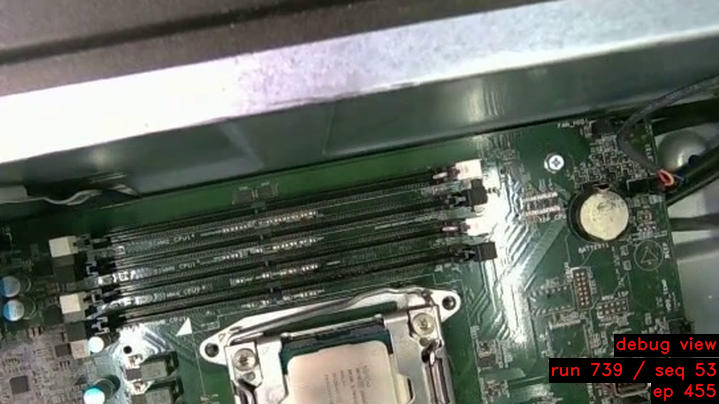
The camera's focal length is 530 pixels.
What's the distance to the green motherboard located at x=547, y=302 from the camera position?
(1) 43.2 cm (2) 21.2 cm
(2)
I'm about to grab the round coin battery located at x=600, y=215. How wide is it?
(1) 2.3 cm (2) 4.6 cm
(1)
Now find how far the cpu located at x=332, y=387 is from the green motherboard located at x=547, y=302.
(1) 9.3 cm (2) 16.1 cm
(1)
